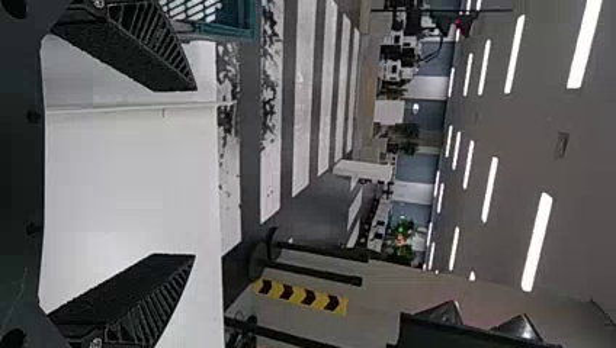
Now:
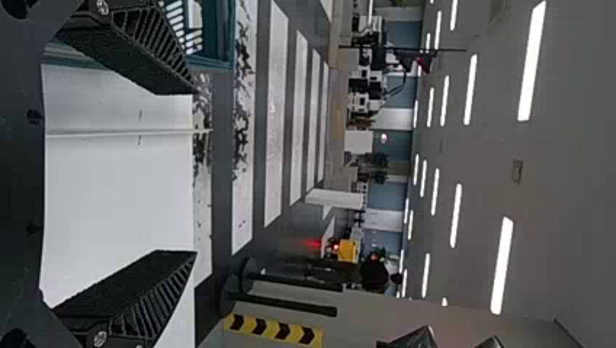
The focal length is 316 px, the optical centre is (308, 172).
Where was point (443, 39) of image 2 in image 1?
[486, 0]
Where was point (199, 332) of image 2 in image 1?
[228, 296]
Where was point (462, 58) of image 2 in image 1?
[507, 20]
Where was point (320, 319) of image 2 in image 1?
[345, 288]
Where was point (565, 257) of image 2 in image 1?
[610, 237]
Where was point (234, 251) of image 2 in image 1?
[262, 220]
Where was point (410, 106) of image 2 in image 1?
[445, 74]
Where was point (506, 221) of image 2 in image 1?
[544, 197]
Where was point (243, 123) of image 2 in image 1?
[270, 94]
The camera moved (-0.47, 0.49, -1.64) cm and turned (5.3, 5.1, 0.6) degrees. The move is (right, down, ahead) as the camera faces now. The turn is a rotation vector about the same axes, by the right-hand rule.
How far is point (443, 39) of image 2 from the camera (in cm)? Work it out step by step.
Same point in image 1: (486, 0)
Lens distortion: small
With the camera's turn undone = (486, 0) rotated by (-5.3, -5.1, -0.6) degrees = (443, 41)
Shift in y = 41 - 39 = 2 px, too small to triangulate
Depth by eye: about 850.9 cm
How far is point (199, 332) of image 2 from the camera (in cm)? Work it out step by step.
Same point in image 1: (228, 296)
Lens distortion: small
With the camera's turn undone = (228, 296) rotated by (-5.3, -5.1, -0.6) degrees = (195, 336)
Shift in x = 195 - 199 = -4 px, too small to triangulate
Depth by eye: about 215.8 cm
